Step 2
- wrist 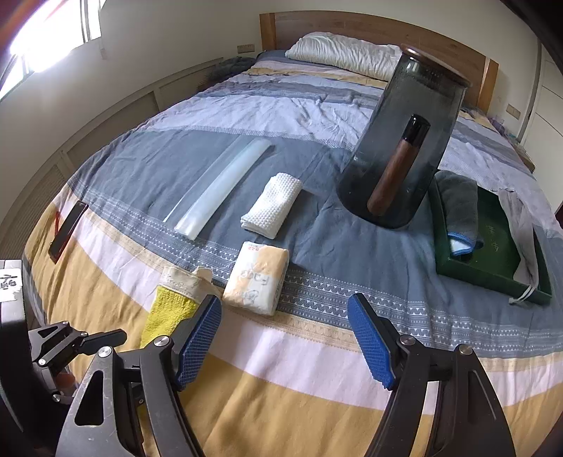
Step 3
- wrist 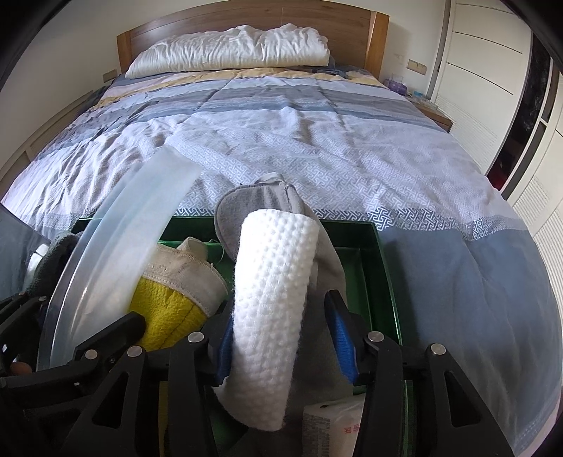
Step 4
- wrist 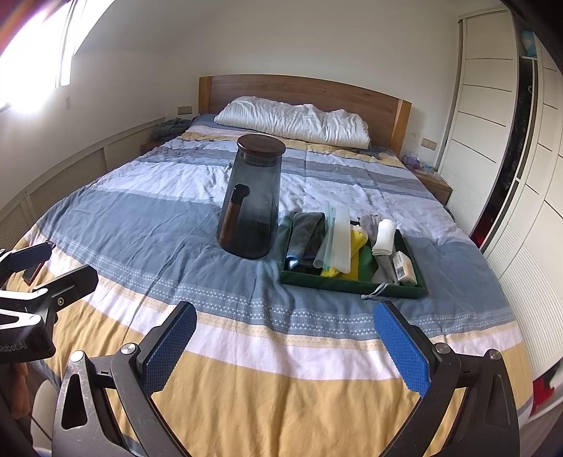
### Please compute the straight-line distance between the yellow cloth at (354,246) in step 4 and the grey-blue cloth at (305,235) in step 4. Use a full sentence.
The real-world distance between the yellow cloth at (354,246) in step 4 and the grey-blue cloth at (305,235) in step 4 is approximately 11.6 cm.

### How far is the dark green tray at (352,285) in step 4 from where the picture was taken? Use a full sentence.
Along the camera's viewing axis, the dark green tray at (352,285) in step 4 is 40.7 cm out.

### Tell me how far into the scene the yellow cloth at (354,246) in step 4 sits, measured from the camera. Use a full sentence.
The photo places the yellow cloth at (354,246) in step 4 at a depth of 47.8 cm.

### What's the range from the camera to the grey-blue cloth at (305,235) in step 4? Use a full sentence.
The camera sees the grey-blue cloth at (305,235) in step 4 at a depth of 45.6 cm.

